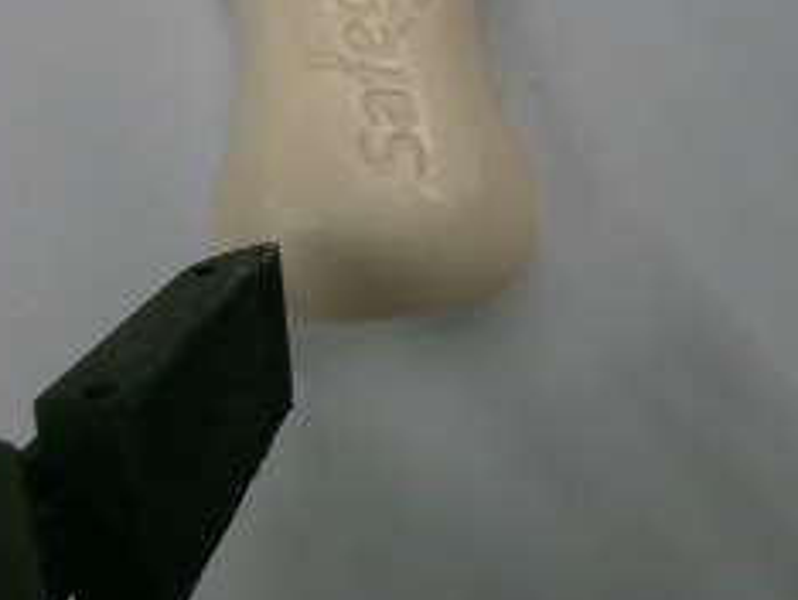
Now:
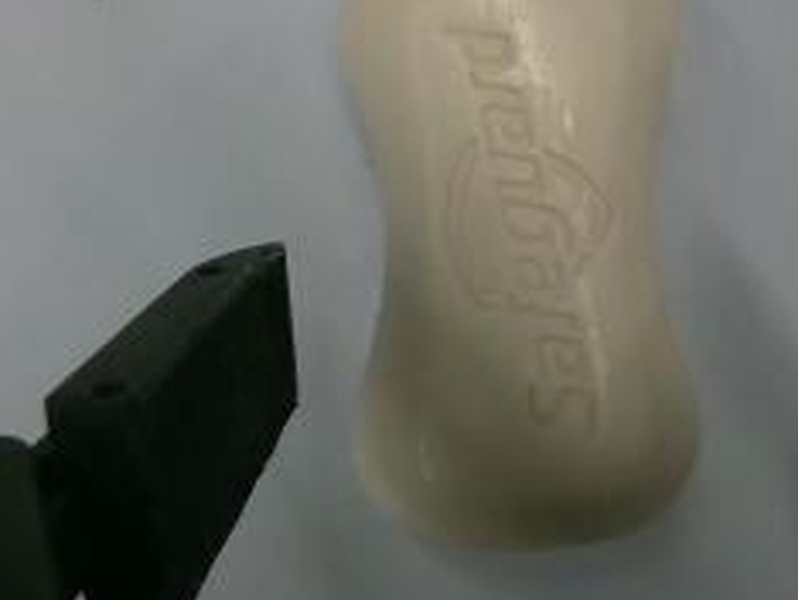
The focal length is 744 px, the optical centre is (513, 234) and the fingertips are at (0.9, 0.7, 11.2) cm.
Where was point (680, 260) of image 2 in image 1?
[521, 90]
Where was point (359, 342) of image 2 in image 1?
[214, 135]
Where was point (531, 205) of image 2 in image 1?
out of view
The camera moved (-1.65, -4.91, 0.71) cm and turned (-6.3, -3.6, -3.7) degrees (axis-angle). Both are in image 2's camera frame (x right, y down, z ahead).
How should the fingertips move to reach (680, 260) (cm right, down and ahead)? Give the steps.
In image 1: (521, 90)
Lens distortion: small
Corrected for the turn = (521, 90) rotated by (6.3, 3.6, 3.7) degrees = (581, 5)
Shift in y = 5 − 260 = -255 px
Pixels from centre = 5 − 234 = -229 px
Depth = (focal length × move down − pixels from centre × move ahead) ÷ shift = (744 × (-4.91) − (-229) × 0.71) ÷ (-255) = (-3653.04 − (-162.59)) ÷ (-255) = -3490.45 ÷ (-255) = 13.7 cm
Right of the camera = (x − centre x) × depth ÷ focal length = (680 − 513) × 13.7 ÷ 744 = 3.1 cm
Down from the camera = (y − centre y) × depth ÷ focal length = (260 − 234) × 13.7 ÷ 744 = 0.5 cm
Offset = (right, down, depth) − fingertips = (3.1, 0.5, 13.7) − (0.9, 0.7, 11.2) = (2.2, -0.2, 2.5) cm
Would closing now pinch that exact spot? no
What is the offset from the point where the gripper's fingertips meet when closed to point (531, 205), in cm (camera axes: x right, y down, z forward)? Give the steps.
In image 1: out of view, so can't triangulate
Depth ≈ 10.3 cm
Right of the camera = (x − centre x) × depth ÷ focal length = (531 − 513) × 10.3 ÷ 744 = 0.2 cm
Down from the camera = (y − centre y) × depth ÷ focal length = (205 − 234) × 10.3 ÷ 744 = -0.4 cm
Offset = (right, down, depth) − fingertips = (0.2, -0.4, 10.3) − (0.9, 0.7, 11.2) = (-0.7, -1.1, -0.9) cm
Would closing now pinch that exact spot? maybe
